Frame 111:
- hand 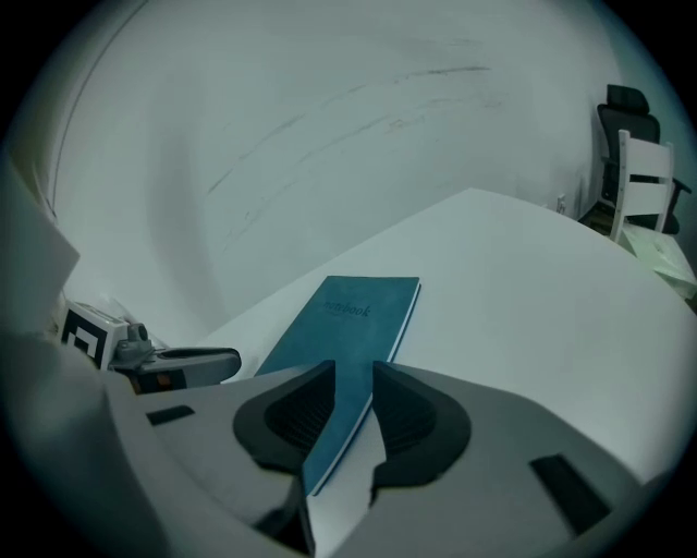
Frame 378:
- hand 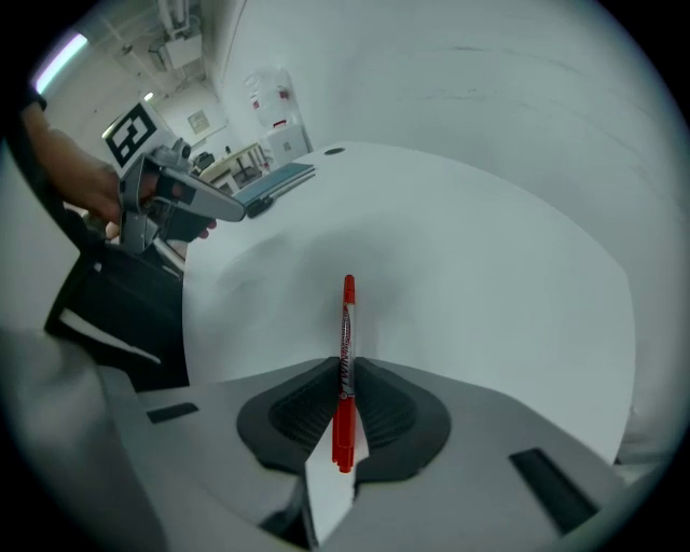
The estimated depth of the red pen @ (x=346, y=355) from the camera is 113 mm.
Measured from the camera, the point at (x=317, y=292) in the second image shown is 163 mm away.
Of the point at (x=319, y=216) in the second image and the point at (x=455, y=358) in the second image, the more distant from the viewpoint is the point at (x=319, y=216) in the second image.
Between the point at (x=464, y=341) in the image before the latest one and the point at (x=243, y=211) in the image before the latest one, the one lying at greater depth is the point at (x=243, y=211) in the image before the latest one.
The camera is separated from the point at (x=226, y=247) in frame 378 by 250 mm.
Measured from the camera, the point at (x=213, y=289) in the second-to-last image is 539 mm away.
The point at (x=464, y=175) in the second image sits 249 mm from the camera.
